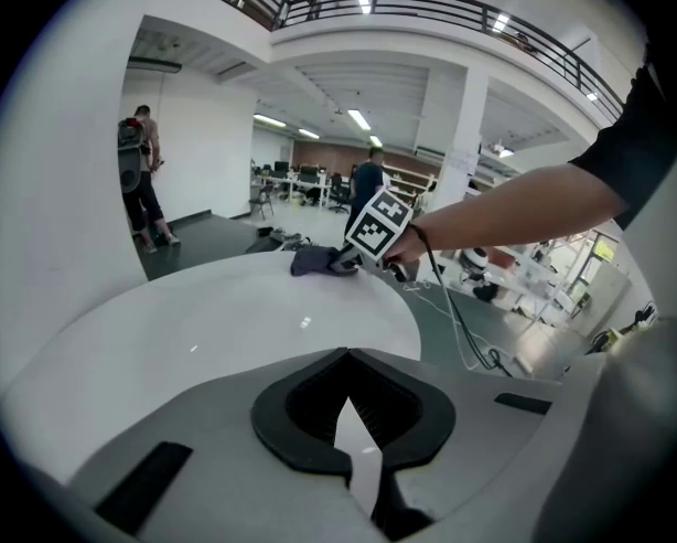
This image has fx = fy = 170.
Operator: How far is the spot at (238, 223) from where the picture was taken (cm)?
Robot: 249.7 cm
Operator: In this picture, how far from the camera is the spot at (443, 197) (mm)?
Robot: 1354 mm
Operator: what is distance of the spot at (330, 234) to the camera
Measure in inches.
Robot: 124.2 in
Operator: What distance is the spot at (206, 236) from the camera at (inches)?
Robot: 77.7 in
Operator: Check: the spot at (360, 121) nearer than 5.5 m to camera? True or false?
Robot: true
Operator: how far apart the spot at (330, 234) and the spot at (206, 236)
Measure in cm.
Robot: 206.7 cm
